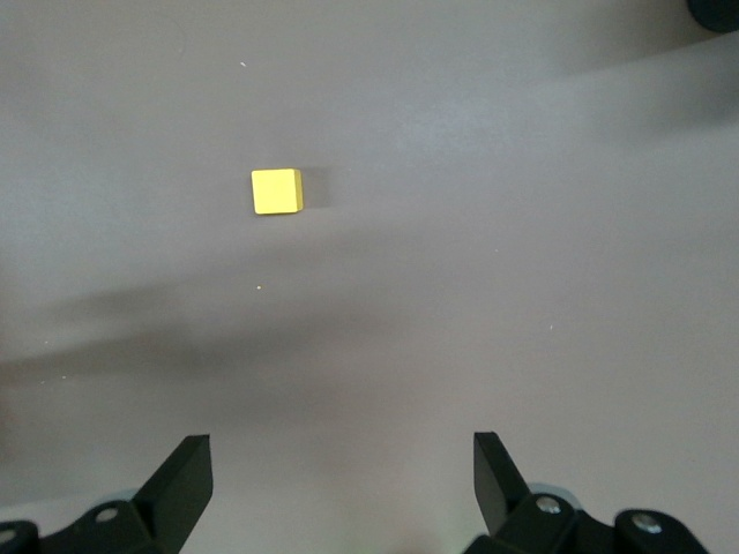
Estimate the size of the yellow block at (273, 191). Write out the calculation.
Physical size: about 5.5 cm
Edge pixels: (253, 192), (302, 190)
Apparent size = sqrt((302 - 253)^2 + (192 - 190)^2) = 49 px
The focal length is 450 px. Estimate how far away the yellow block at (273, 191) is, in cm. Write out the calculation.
Depth = focal length * physical size / apparent size = 450 * 5.5 / 49 = 50.5 cm
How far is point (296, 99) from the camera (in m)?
0.540
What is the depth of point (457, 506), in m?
0.656
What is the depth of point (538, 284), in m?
0.578
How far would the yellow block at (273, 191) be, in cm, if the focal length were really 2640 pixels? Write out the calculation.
Depth = focal length * physical size / apparent size = 2640 * 5.5 / 49 = 296.3 cm
